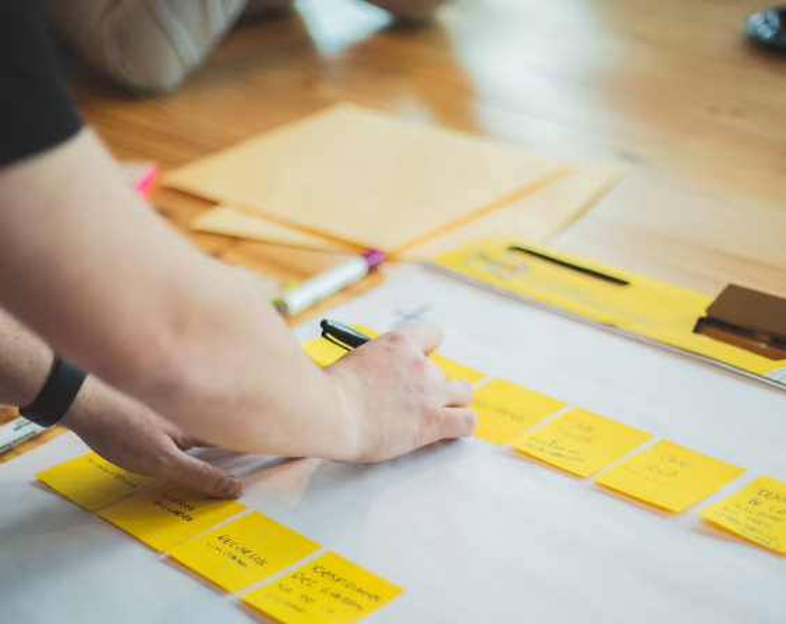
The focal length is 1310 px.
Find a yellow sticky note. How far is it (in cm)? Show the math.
Position in the image: (244, 550)
Opposite edges: (172, 556), (319, 545)
Apparent span = sqrt((319 - 172)**2 + (556 - 545)**2) = 147 px
True span ~ 10.2 cm
Depth = focal length * true span / apparent span = 1310 * 10.2 / 147 = 90.9 cm
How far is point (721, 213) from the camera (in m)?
1.297
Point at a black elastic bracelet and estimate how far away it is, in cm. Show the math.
Position in the image: (55, 394)
Opposite edges: (35, 422), (75, 367)
Apparent span = sqrt((75 - 35)**2 + (422 - 367)**2) = 68 px
True span ~ 5.1 cm
Depth = focal length * true span / apparent span = 1310 * 5.1 / 68 = 98.2 cm
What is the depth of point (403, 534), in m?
0.906
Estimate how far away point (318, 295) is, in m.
1.199
